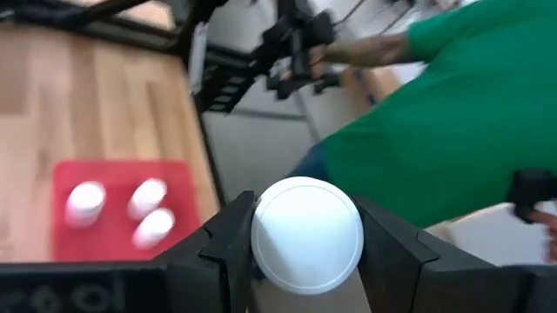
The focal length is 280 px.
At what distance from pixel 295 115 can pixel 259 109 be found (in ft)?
1.33

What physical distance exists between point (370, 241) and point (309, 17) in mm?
679

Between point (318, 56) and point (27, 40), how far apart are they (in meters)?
0.57

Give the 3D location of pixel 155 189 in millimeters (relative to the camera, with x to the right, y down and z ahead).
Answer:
(-189, 45, 424)

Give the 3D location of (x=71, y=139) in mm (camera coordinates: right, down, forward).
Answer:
(-341, -32, 456)

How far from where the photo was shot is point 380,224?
0.08m

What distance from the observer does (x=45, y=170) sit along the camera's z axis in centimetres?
41.4

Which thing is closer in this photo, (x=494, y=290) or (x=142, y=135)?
(x=494, y=290)

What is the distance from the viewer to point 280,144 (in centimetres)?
225.1

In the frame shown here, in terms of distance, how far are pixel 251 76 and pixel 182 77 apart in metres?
0.23

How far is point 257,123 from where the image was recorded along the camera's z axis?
2.20m

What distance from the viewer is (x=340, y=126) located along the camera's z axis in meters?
2.99

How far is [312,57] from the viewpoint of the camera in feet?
2.25

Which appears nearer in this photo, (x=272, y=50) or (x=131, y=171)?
(x=131, y=171)

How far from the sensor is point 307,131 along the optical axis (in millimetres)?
2566

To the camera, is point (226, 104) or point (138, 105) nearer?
point (138, 105)

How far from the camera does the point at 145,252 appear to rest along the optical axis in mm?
440
